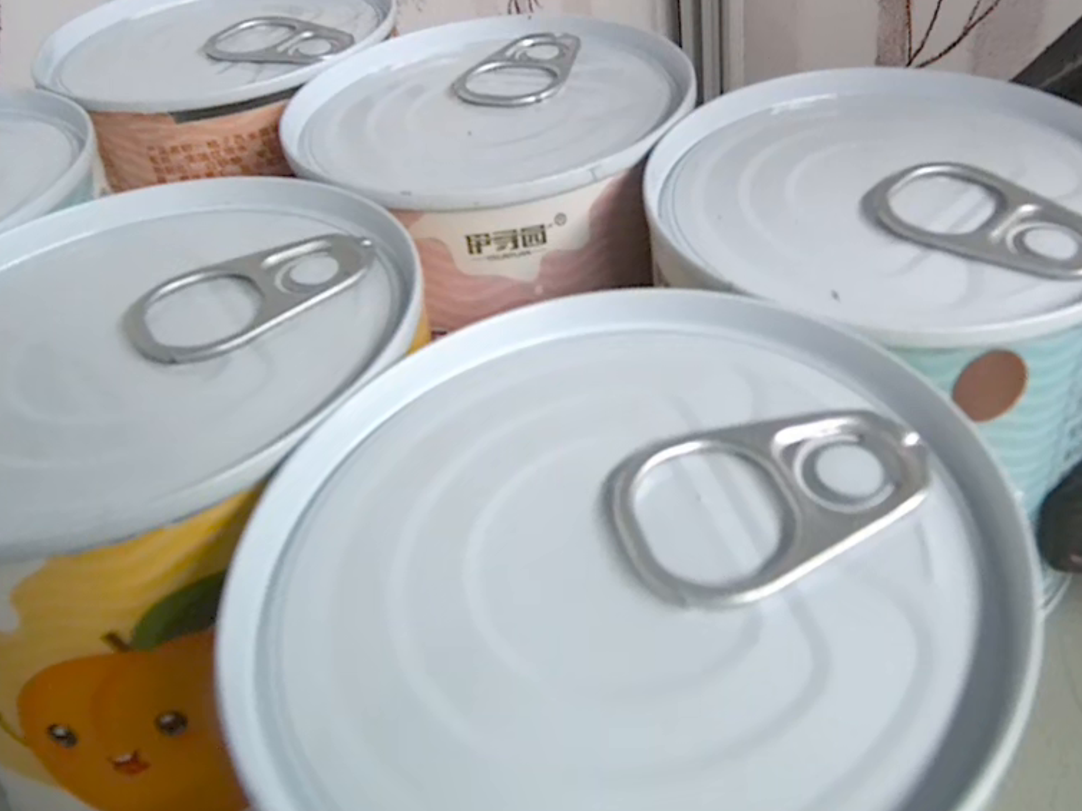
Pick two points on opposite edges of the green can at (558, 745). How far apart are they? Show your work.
Real size ≈ 6.0 cm
Endpoints: (230, 745), (1016, 745)
Size in pixels = 1016 − 230 = 786 px
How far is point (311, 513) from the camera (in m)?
0.10
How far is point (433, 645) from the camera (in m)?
0.08
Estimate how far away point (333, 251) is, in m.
0.14
